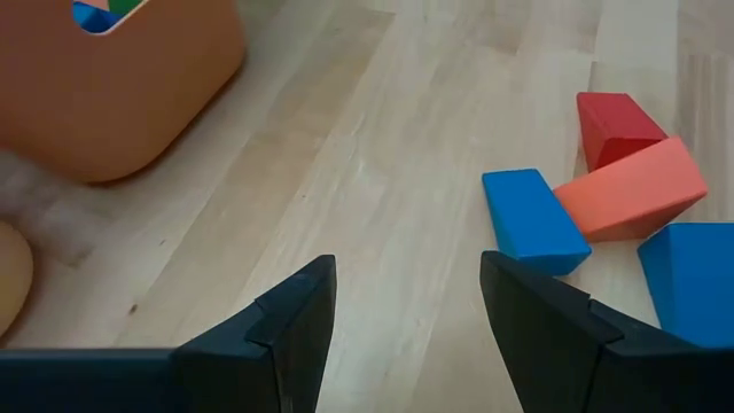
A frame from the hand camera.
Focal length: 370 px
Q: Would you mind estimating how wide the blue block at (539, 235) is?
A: ~0.036 m
